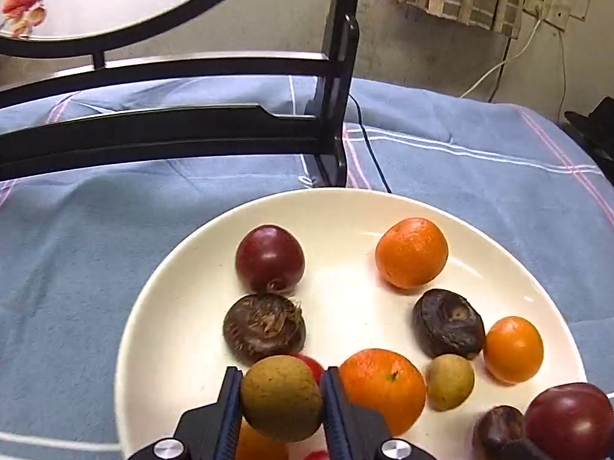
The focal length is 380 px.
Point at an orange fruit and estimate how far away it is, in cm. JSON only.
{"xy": [412, 250], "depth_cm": 20.8}
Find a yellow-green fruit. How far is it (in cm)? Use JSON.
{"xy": [280, 393], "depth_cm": 10.8}
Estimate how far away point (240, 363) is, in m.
0.191
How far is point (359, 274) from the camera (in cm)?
23.8
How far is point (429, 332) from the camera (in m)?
0.192
